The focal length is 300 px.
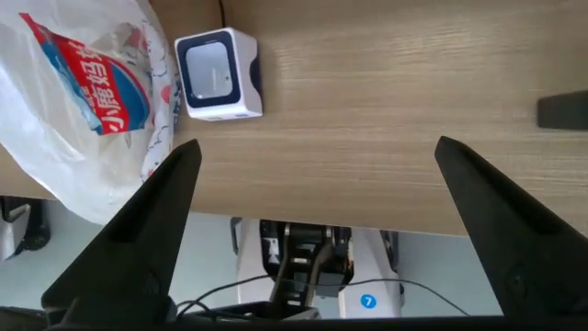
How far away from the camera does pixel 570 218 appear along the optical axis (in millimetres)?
300

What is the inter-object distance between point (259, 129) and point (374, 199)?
6.93 inches

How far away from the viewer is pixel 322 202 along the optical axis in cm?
38.5

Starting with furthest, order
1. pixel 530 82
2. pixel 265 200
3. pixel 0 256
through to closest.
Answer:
pixel 0 256
pixel 265 200
pixel 530 82

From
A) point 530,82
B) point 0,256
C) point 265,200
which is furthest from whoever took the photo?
point 0,256

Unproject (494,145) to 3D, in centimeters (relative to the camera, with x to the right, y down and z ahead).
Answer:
(21.2, -2.0, 31.5)

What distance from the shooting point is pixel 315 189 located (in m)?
0.39

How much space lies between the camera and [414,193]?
34.6 cm

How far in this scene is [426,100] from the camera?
0.33 metres

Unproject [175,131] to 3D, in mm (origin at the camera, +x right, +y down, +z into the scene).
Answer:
(-183, -50, 459)

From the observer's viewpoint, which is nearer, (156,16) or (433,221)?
(433,221)

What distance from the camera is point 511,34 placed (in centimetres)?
30.1

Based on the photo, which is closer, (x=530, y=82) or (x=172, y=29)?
(x=530, y=82)

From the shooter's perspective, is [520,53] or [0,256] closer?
[520,53]

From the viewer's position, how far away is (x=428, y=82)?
0.33 meters

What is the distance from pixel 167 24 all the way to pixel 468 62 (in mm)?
410

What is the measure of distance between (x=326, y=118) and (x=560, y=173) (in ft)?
0.81

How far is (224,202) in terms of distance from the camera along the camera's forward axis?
0.44 metres

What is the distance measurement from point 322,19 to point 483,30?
0.17m

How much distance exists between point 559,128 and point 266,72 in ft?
1.06

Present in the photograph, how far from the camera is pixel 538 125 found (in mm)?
300

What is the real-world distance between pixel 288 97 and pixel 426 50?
0.17 m

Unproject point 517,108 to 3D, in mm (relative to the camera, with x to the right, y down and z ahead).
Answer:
(229, -58, 305)
